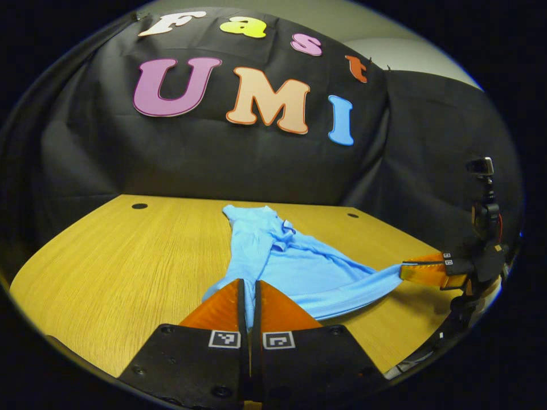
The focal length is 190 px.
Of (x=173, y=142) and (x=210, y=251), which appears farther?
(x=173, y=142)

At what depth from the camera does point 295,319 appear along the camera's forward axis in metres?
0.09

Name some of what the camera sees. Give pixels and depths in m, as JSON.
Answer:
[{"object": "wooden bench", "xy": [116, 273], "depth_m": 0.187}, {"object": "light blue shirt", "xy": [281, 256], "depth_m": 0.343}]

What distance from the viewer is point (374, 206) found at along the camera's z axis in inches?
38.49

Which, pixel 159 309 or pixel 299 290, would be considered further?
pixel 299 290

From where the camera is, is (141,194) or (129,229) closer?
(129,229)

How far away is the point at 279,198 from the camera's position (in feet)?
2.49

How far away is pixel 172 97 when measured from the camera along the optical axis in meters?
0.46

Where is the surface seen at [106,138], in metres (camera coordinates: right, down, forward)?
(-0.593, -0.288, 0.407)

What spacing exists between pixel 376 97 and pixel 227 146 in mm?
949

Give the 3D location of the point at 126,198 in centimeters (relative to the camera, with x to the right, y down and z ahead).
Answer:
(-54.7, -3.2, 52.2)

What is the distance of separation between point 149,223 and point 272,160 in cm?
50.1

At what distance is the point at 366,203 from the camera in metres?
0.96

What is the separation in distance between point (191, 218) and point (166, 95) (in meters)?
0.50

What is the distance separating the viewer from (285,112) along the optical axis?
62.6 centimetres

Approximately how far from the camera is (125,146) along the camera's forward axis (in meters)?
0.46

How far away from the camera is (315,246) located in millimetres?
380

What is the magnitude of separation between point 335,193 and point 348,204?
12.8cm
